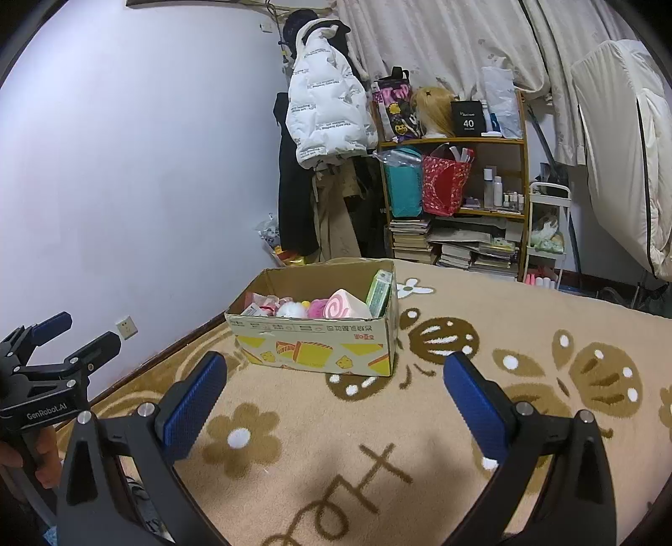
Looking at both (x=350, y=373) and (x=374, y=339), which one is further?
(x=350, y=373)

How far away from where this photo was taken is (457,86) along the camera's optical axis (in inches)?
34.36

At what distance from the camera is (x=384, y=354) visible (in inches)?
12.71

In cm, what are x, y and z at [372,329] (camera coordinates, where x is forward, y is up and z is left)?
(30.3, -6.0, -4.5)

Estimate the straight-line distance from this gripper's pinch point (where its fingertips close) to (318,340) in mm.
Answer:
211

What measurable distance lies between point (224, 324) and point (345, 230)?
2.852ft

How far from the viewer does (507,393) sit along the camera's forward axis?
265 mm

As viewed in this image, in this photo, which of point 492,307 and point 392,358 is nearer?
point 392,358

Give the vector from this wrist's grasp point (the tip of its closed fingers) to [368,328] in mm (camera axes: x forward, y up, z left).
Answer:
(174, -22, -38)

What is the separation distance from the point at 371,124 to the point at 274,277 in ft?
2.89

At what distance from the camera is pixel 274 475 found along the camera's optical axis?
0.23 meters

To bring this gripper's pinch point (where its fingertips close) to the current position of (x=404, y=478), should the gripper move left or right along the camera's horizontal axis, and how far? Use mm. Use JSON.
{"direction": "right", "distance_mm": 74}

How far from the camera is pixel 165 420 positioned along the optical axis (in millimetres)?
59

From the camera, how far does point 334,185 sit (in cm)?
120.8

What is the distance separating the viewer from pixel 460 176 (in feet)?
3.00

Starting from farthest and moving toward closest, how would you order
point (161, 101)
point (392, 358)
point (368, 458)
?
point (161, 101) → point (392, 358) → point (368, 458)

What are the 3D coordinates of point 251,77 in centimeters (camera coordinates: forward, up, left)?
(110.3, 115.7, 48.2)

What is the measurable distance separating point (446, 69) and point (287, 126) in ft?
2.78

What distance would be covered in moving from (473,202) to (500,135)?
363 mm

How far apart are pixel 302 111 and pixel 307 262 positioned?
2.475 ft

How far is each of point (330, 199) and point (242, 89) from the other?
2.757 ft

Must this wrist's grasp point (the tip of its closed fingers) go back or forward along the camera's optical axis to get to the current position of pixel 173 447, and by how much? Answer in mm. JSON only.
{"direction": "back", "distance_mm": 73}

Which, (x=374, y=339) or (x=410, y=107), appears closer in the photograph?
(x=374, y=339)

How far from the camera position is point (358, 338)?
316 millimetres

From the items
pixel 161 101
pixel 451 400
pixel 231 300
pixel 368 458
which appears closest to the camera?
pixel 368 458

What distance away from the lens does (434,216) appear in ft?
3.83

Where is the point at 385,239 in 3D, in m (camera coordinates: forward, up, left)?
(1.319, 0.205, -0.261)
